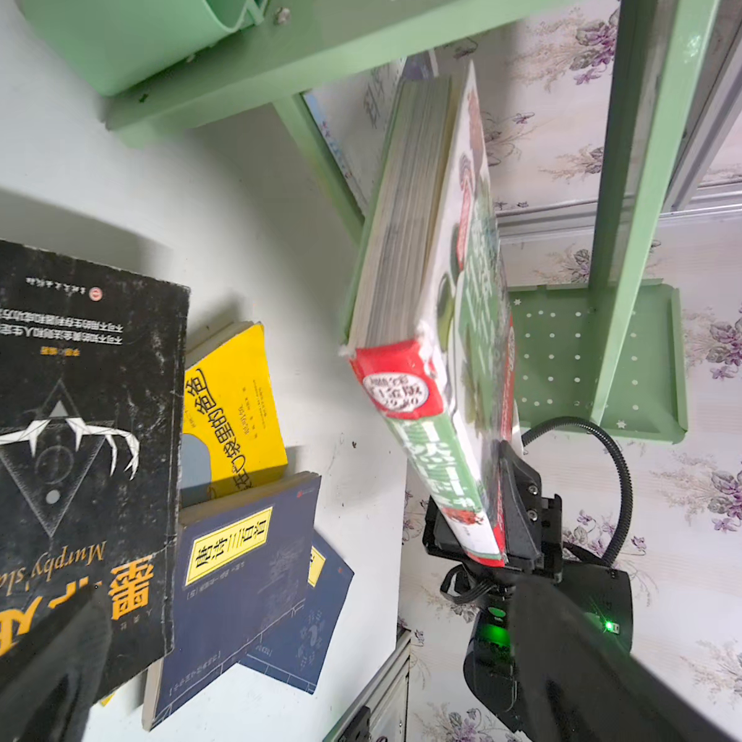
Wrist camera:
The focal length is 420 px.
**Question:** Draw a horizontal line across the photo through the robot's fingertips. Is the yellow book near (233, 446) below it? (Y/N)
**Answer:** N.

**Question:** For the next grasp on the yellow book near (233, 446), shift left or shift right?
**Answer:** Left.

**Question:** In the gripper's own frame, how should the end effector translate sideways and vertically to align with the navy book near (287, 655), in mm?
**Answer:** In the tool frame, pointing the fingers straight at the navy book near (287, 655) calls for a shift of 28 millimeters left and 344 millimeters down.

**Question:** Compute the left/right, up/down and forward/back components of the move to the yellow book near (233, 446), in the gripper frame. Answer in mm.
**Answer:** The gripper should go 64 millimeters left, 113 millimeters down and 204 millimeters forward.

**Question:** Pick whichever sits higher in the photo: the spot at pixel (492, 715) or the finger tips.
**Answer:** The finger tips are higher in the photo.

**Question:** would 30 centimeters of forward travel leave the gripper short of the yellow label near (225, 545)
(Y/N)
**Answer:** N.

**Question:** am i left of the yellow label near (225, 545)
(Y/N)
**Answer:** N.

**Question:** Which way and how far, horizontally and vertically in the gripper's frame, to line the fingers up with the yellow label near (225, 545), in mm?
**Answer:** Shift 65 millimeters left and 158 millimeters down.

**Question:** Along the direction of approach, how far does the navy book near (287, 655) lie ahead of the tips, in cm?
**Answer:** I'd say 18.8 centimeters.

